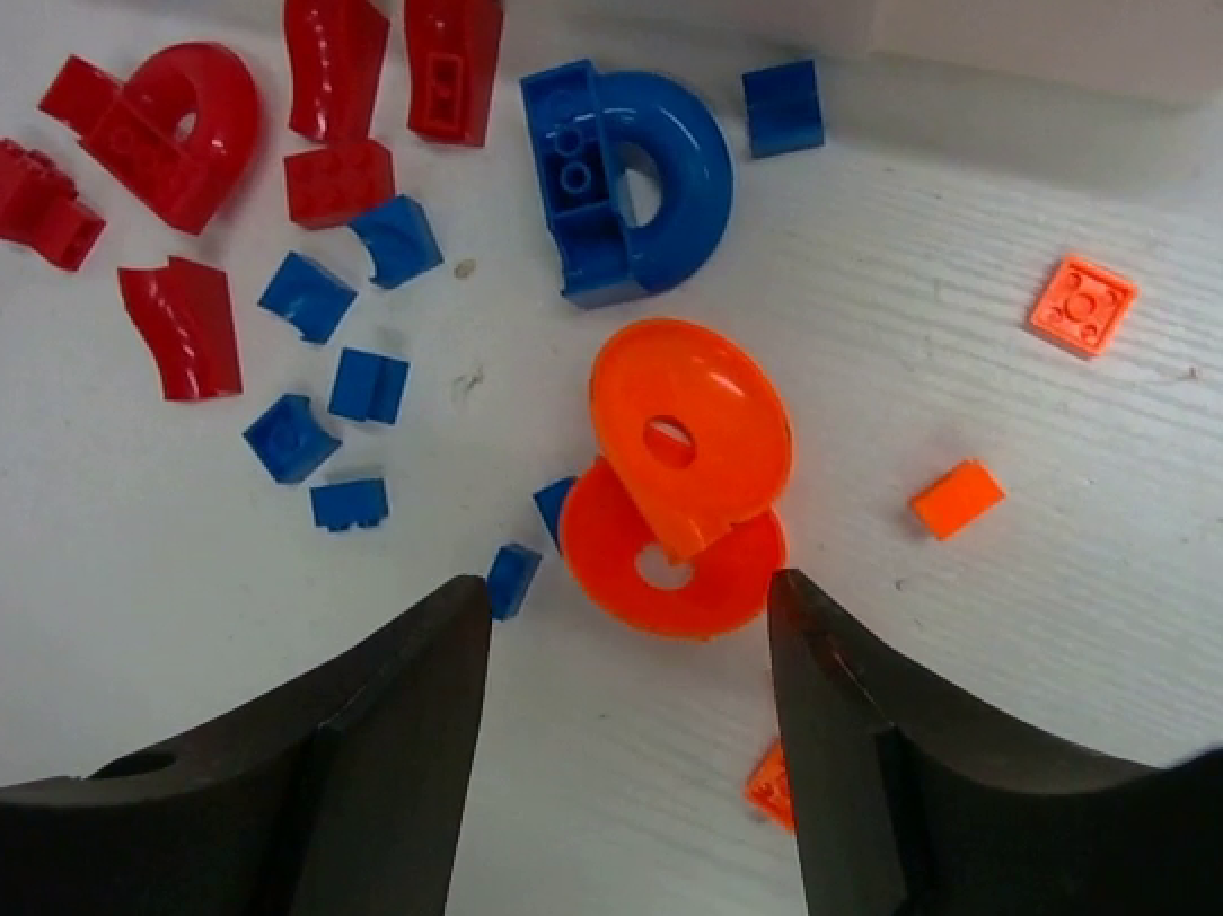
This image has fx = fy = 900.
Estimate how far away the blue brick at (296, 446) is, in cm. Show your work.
Physical size: about 1.8 cm
Edge pixels: (269, 409), (313, 468)
Apparent size = sqrt((313 - 269)^2 + (468 - 409)^2) = 74 px
Depth = focal length * physical size / apparent size = 900 * 1.8 / 74 = 21.9 cm
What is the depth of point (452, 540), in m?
0.214
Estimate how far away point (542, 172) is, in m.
0.186
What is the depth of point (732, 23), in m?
0.190
